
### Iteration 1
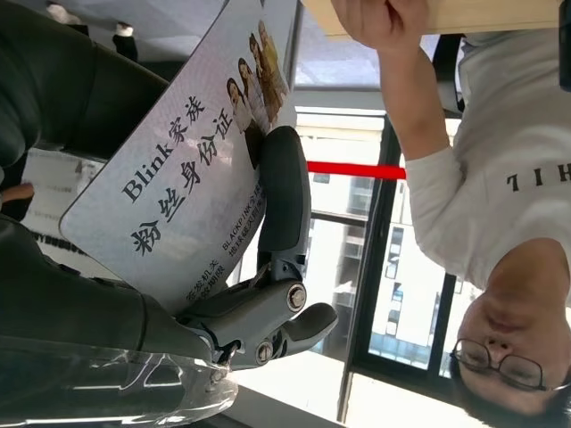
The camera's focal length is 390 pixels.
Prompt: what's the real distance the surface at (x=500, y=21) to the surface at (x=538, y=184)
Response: It comes to 0.308 m.

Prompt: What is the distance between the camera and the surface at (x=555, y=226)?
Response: Looks like 0.649 m.


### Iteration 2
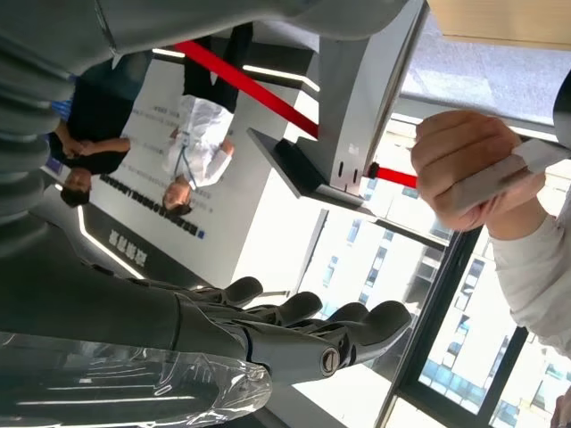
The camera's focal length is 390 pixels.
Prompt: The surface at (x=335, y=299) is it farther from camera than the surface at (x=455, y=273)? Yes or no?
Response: Yes.


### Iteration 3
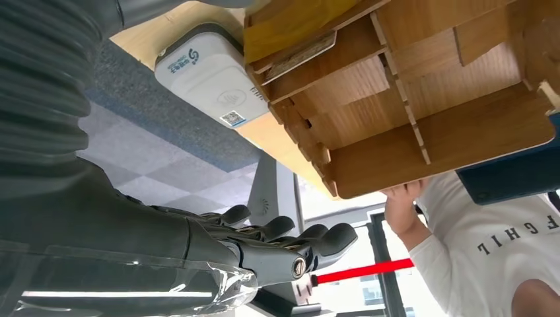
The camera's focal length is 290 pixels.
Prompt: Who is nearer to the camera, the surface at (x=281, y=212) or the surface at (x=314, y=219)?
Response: the surface at (x=281, y=212)

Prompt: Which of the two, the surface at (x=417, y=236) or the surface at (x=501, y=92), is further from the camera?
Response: My answer is the surface at (x=417, y=236).


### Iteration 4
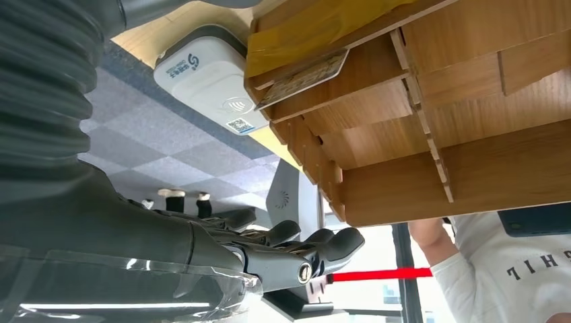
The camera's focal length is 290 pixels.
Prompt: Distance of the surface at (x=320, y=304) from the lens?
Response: It's about 1.271 m away.

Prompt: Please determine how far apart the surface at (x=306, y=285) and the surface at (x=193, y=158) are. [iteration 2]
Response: About 1.951 m, straight-line.

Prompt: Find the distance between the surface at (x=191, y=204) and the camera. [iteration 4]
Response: That's 3.162 m.

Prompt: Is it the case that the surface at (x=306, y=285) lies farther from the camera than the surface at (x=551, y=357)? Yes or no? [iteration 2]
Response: Yes.

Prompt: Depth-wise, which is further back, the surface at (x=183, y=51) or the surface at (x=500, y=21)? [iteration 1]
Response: The surface at (x=183, y=51), I'd say.

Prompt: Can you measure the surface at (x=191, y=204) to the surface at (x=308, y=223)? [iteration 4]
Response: approx 2.072 m

